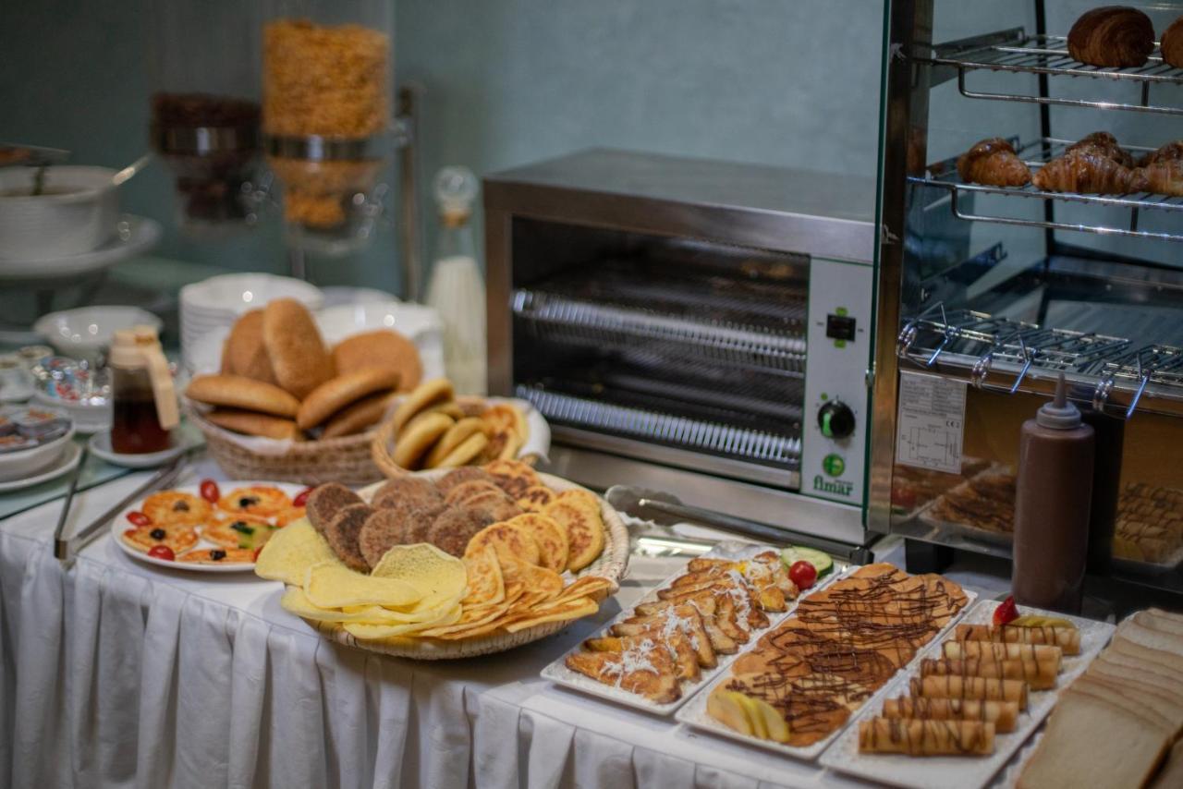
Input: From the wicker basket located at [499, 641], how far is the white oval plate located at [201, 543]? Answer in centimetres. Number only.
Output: 47.5
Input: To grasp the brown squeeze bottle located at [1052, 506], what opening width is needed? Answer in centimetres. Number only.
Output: 7.0
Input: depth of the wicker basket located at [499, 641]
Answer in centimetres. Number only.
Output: 199.4
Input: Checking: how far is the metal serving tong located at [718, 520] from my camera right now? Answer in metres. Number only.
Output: 2.334
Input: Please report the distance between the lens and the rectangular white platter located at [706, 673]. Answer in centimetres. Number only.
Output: 198.8
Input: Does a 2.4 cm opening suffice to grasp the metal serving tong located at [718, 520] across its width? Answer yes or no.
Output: No
